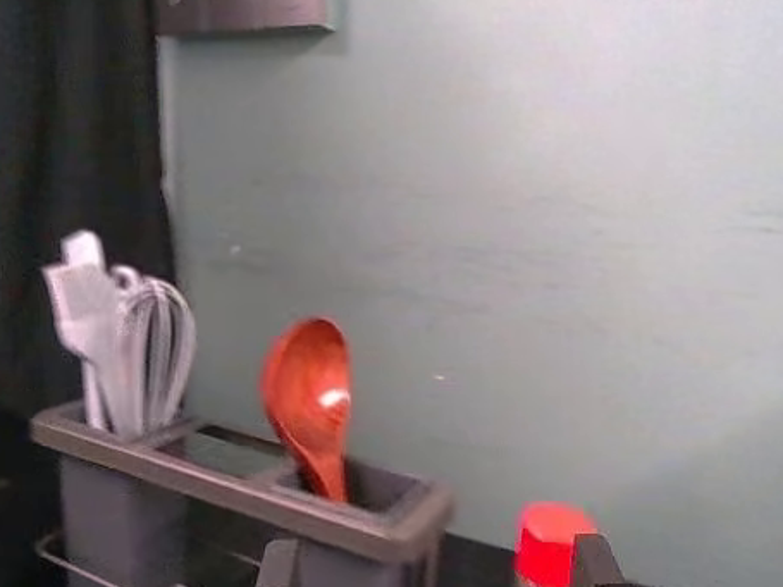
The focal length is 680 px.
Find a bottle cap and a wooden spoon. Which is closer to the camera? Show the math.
Bottle cap: pixel (549, 527), depth ~ 26.6 cm
Wooden spoon: pixel (305, 377), depth ~ 33.4 cm
Depths: 26.6 < 33.4
Closer: bottle cap
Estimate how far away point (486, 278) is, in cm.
84.1
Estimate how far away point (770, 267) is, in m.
0.71
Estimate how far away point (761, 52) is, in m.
0.68
